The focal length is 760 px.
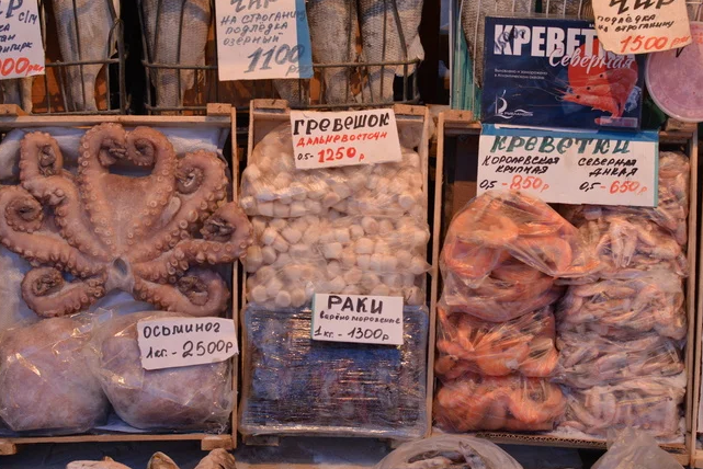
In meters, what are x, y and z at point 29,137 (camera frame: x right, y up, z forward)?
(-0.93, 0.28, 2.18)

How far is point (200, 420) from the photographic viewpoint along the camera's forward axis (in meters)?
2.15

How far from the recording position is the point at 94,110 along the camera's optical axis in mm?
2360

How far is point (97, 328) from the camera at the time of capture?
2.18 metres

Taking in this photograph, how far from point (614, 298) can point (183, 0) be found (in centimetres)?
155

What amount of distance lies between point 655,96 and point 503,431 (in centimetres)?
107

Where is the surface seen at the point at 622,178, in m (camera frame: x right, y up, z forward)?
(0.80, 0.17, 2.25)

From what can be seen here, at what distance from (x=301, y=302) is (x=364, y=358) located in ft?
0.79

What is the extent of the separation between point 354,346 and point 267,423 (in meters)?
0.33

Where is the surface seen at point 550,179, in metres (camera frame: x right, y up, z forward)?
(0.59, 0.16, 2.25)

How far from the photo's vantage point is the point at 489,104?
2274mm

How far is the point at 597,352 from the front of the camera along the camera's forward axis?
2.20 m

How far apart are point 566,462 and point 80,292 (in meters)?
1.54

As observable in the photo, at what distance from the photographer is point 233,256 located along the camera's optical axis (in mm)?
2143

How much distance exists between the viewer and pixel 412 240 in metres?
2.18

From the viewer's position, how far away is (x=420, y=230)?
220 cm

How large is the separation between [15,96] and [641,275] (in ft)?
6.49

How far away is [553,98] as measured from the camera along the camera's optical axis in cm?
227
